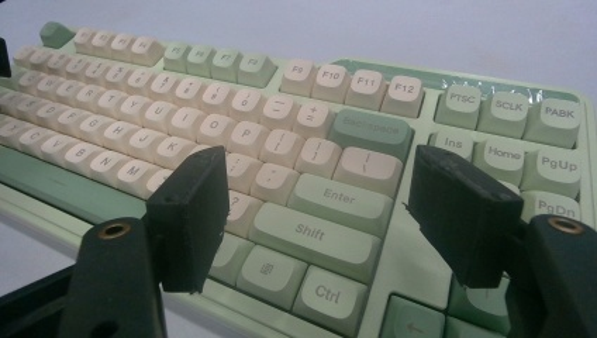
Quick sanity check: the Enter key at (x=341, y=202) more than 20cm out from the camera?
No.

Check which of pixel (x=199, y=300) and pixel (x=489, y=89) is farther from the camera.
Pixel (x=489, y=89).

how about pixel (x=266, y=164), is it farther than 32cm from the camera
No.

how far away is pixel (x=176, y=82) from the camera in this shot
17.8cm.

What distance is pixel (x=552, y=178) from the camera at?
11.5cm.

